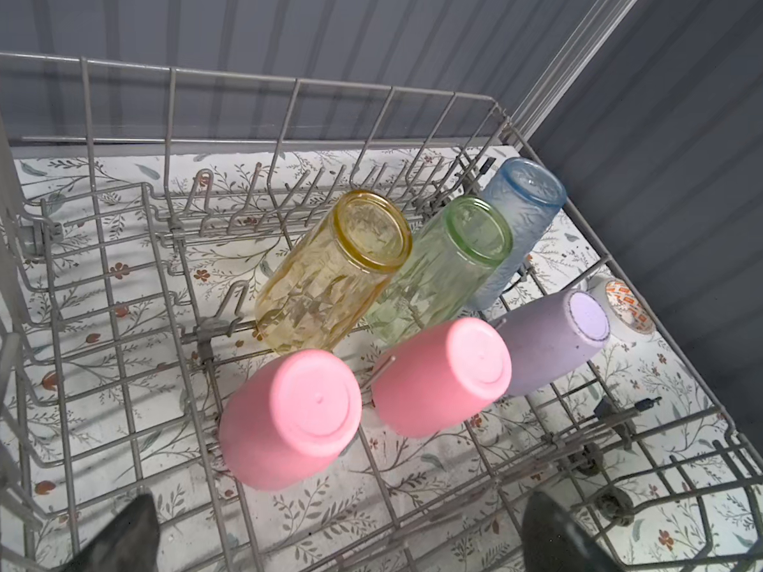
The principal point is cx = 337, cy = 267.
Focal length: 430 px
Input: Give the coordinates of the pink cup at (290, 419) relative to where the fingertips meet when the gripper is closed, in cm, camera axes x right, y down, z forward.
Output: (-2.7, 2.6, 14.7)
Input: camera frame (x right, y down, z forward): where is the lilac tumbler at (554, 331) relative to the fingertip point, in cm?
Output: (18.8, -0.2, 28.2)
